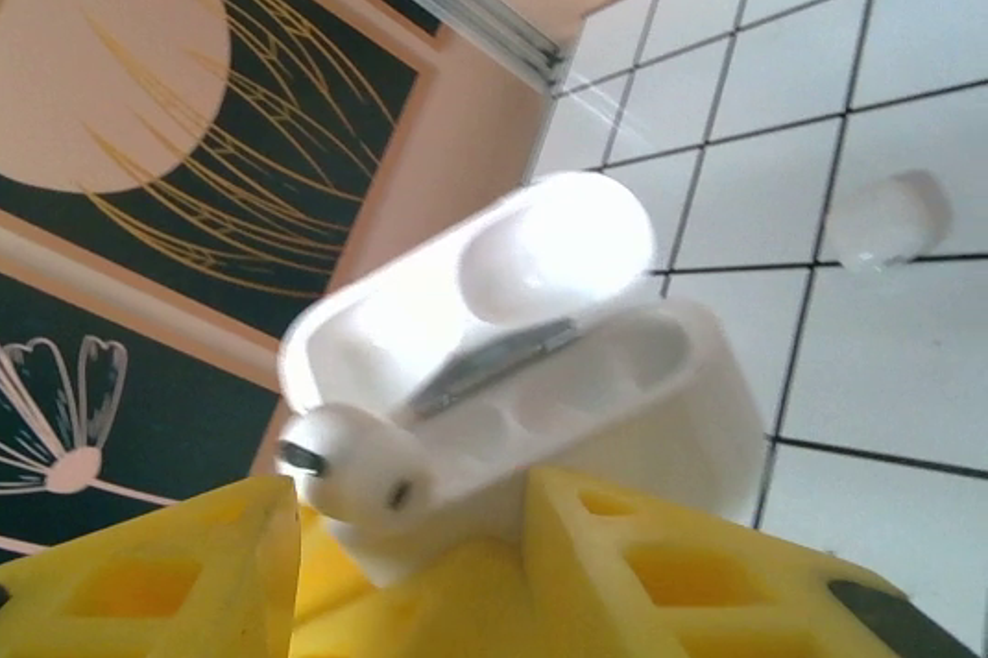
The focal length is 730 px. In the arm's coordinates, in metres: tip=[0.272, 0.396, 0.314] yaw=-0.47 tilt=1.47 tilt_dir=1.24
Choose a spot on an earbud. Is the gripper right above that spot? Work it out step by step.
Earbud: at (357, 468)
Where the gripper would land: (412, 510)
Gap right in the picture ~ 0.002 m
Gap up in the picture ~ 0.001 m
Picture right, in the arm's axes = (cos(yaw), sin(yaw)) = (cos(-0.47), sin(-0.47)) = (0.892, -0.453)
Picture up, in the arm's axes = (-sin(yaw), cos(yaw)) = (0.453, 0.892)
Move = gap right * picture right + gap up * picture up = 0.002 * (0.892, -0.453) + 0.001 * (0.453, 0.892) = (0.002, 0.000) m
Goal = tip + move = (0.272, 0.396) + (0.002, 0.000) = (0.274, 0.396) m
Length of the move = sqrt(0.002**2 + 0.000**2) = 0.002 m
Lined up (within 0.02 m)? 0.002 < 0.02, so yes
